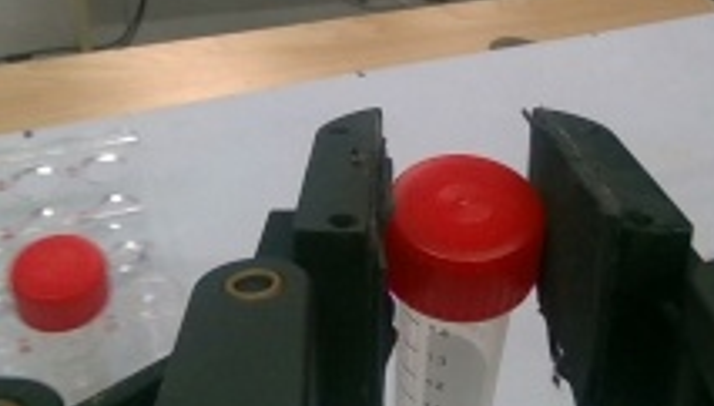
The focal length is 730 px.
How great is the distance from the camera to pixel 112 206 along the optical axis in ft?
0.86

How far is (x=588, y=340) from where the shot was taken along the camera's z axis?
0.275 ft

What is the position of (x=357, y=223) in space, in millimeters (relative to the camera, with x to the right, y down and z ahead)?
(0, 2, 81)

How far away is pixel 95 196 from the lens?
0.26 metres

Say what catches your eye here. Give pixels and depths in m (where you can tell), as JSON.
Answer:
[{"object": "clear rack", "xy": [31, 246]}, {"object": "red-capped tube", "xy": [454, 340], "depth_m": 0.101}]

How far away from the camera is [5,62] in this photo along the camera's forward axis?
1591 mm

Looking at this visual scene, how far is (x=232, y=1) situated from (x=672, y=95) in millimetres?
1529

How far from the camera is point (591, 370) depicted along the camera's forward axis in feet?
0.27

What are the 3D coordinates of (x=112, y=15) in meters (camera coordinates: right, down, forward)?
(-0.571, -0.439, 1.689)

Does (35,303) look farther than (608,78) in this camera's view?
No

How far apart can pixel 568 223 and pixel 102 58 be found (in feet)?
1.47

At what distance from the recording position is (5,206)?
25.5cm

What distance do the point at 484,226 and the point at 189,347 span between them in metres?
0.05

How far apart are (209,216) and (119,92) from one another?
14.7cm

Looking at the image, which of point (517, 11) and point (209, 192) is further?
point (517, 11)

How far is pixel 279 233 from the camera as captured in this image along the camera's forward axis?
0.09m

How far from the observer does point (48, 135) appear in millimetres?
389
